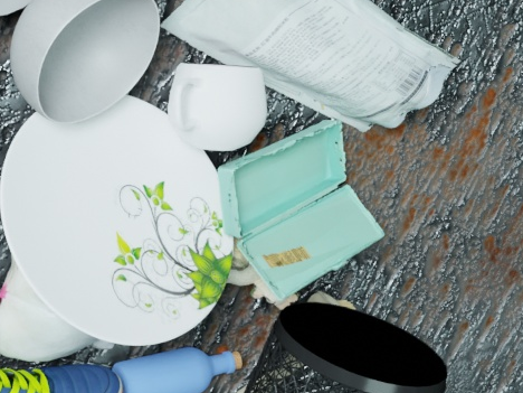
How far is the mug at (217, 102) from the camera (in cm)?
91.7
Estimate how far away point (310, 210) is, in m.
0.947
